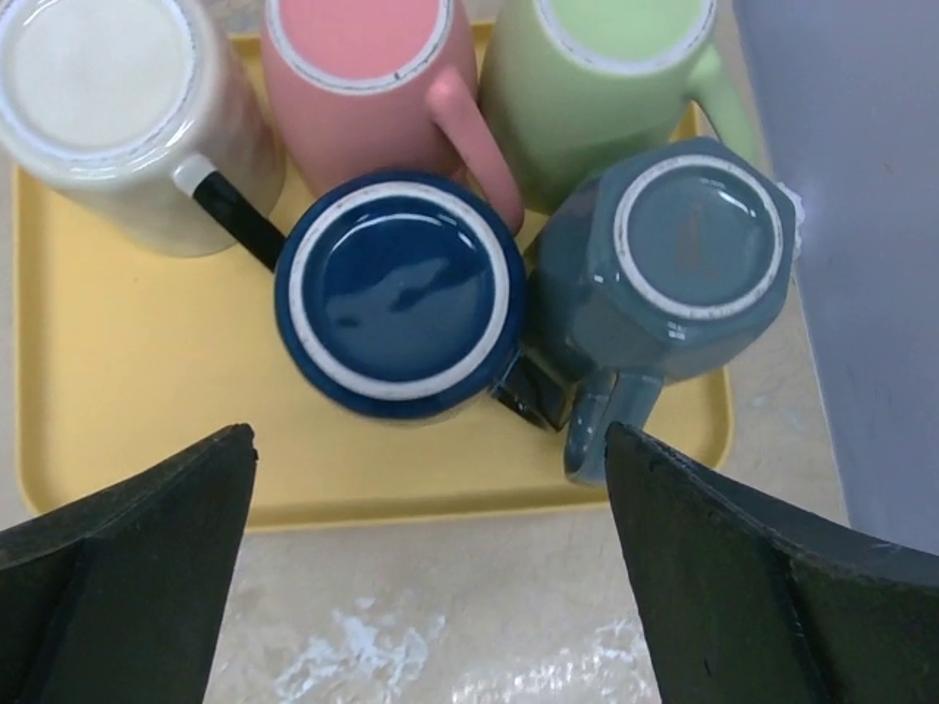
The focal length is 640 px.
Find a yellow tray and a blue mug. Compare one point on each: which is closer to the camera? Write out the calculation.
Yellow tray: pixel (150, 358), depth ≈ 28.5 cm
Blue mug: pixel (665, 245), depth ≈ 17.7 cm
Compare the depths: 17.7 < 28.5
Closer to the camera: blue mug
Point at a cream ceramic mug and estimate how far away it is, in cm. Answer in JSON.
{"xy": [121, 109], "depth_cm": 20.7}
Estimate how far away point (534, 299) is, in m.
0.216
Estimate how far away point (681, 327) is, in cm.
17.7
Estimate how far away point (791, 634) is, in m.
0.073
